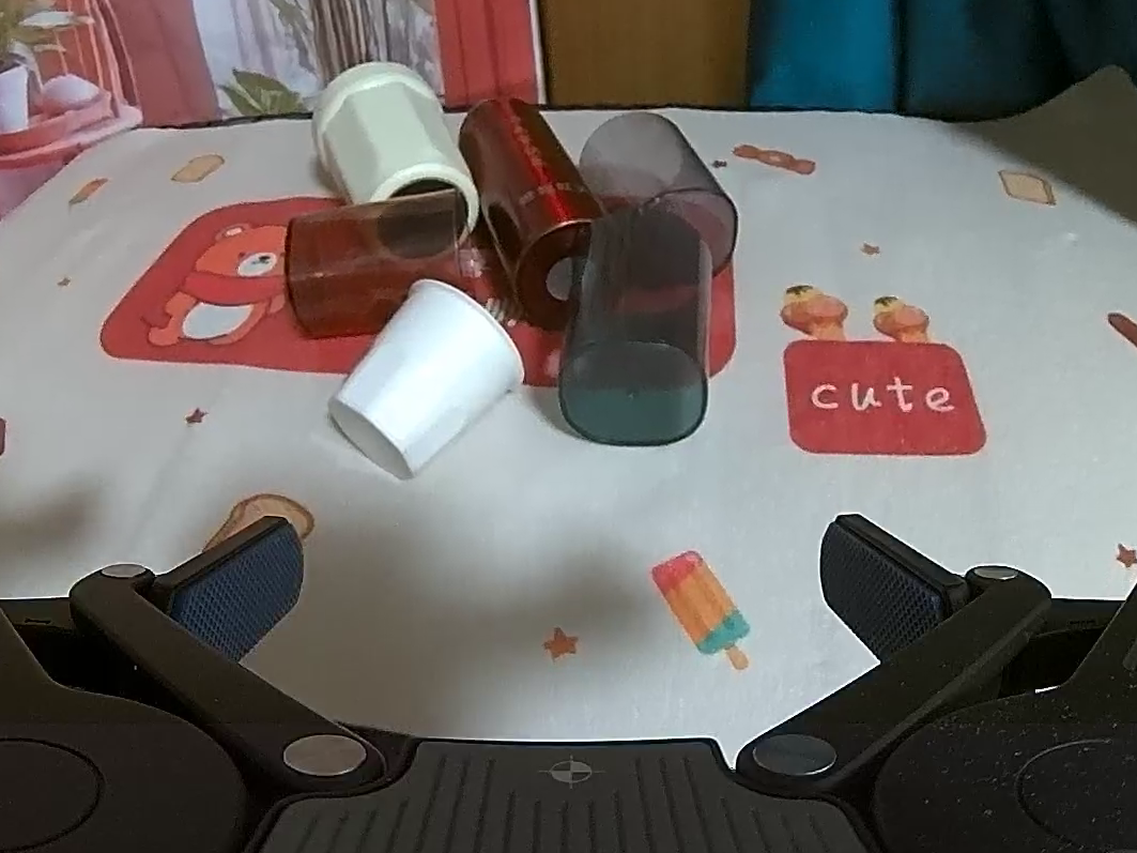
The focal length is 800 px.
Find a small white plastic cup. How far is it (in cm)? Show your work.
Location: (429, 378)
Edges: (374, 462), (486, 308)
Apparent size = √((486 - 374)² + (462 - 308)²) = 190 px
Real size ≈ 8.1 cm
Distance = focal length × real size / apparent size = 800 × 8.1 / 190 = 34.1 cm
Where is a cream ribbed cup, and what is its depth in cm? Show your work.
Location: (386, 148)
Edges: (333, 184), (453, 131)
Apparent size = √((453 - 333)² + (184 - 131)²) = 131 px
Real size ≈ 7.9 cm
Distance = focal length × real size / apparent size = 800 × 7.9 / 131 = 48.2 cm
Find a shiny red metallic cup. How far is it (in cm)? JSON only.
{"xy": [531, 201], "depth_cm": 40.9}
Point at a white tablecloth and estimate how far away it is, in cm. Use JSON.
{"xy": [974, 271], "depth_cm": 42.4}
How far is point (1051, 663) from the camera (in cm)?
7.6
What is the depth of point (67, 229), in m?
0.56
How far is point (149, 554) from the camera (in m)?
0.31
